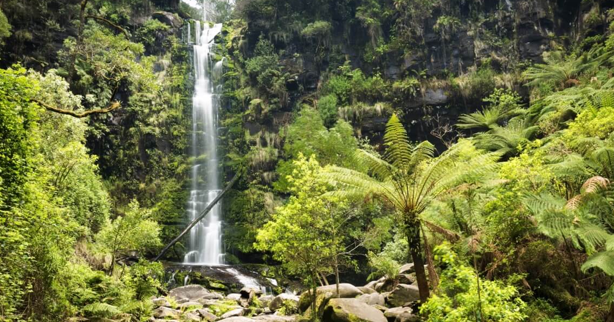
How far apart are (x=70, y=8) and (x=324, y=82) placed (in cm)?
1663

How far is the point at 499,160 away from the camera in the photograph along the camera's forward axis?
14856 millimetres

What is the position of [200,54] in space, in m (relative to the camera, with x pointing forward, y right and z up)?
(31.42, -8.64, 8.66)

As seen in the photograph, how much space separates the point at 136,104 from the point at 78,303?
18.1 m

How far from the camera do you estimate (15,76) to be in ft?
24.4

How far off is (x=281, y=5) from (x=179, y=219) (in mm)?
17465

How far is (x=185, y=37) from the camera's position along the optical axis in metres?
31.7

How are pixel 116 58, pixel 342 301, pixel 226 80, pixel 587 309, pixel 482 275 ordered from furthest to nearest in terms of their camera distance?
pixel 226 80 > pixel 116 58 > pixel 342 301 > pixel 482 275 > pixel 587 309

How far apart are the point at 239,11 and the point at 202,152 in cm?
1162

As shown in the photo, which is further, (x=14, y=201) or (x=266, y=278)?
(x=266, y=278)

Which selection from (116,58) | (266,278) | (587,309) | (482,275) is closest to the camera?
(587,309)

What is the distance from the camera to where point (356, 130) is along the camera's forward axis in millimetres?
24555

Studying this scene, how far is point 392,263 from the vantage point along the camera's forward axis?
13.5 meters

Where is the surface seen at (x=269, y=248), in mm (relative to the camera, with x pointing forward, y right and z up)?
(12457, -1202, -2825)

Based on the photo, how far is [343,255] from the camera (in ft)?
52.0

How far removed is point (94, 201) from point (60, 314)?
330 inches

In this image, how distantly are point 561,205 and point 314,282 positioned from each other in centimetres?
687

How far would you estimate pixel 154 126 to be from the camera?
2631cm

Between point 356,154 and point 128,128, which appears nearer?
point 356,154

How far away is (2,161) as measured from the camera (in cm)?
706

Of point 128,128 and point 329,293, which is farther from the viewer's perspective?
point 128,128

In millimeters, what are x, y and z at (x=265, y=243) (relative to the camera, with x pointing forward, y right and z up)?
(12292, -1306, -2633)

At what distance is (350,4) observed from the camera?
2825 cm
